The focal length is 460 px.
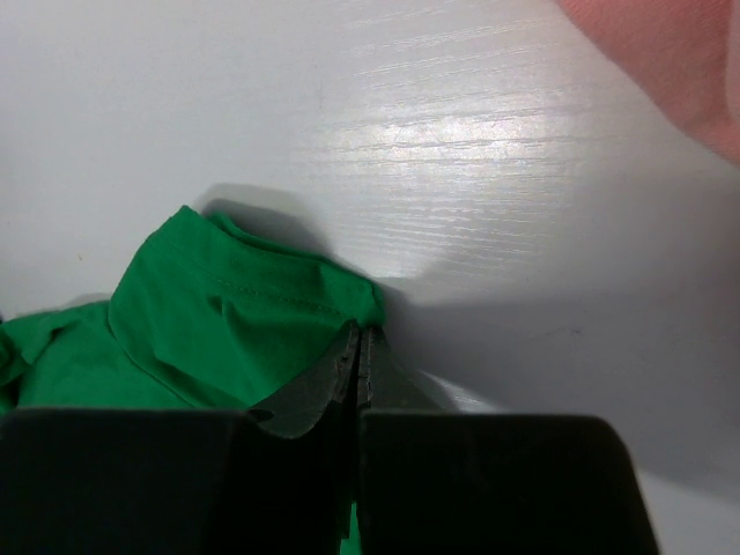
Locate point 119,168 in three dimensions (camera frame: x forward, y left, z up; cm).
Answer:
(20.4, 11.7, 4.8)

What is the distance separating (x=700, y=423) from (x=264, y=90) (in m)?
0.151

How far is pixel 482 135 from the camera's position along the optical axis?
111 millimetres

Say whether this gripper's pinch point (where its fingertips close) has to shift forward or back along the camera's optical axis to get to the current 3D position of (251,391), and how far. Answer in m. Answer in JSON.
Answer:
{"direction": "forward", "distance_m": 0.037}

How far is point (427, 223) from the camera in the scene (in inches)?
5.03

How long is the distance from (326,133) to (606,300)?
3.54 inches

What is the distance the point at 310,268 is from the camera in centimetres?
15.3

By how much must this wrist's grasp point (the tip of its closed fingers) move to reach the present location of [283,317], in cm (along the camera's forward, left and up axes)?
(1.6, 2.9, 0.3)

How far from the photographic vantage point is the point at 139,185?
0.655 ft

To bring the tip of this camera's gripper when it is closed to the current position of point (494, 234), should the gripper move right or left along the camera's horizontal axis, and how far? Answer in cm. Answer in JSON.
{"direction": "right", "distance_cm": 3.5}

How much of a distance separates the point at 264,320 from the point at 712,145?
0.468ft

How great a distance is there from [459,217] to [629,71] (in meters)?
0.055

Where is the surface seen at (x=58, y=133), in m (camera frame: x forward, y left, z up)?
(0.224, 0.160, 0.071)

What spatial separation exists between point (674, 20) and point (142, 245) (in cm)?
20.0

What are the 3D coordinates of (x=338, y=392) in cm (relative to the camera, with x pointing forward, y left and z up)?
(8.7, 0.8, -2.3)

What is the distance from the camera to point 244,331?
17.5 cm

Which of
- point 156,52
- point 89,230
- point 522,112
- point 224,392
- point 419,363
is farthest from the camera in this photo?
point 89,230

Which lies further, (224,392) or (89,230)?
(89,230)

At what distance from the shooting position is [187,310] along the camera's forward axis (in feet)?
0.644

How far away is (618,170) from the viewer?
0.321 feet

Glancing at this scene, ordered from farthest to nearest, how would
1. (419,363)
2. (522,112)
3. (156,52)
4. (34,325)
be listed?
(34,325)
(156,52)
(419,363)
(522,112)

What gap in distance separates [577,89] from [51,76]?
233 mm

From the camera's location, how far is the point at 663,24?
0.065 m

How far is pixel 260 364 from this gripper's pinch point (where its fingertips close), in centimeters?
4.8

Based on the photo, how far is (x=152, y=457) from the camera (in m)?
0.032

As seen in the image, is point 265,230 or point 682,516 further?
point 265,230

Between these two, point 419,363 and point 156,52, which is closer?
point 419,363
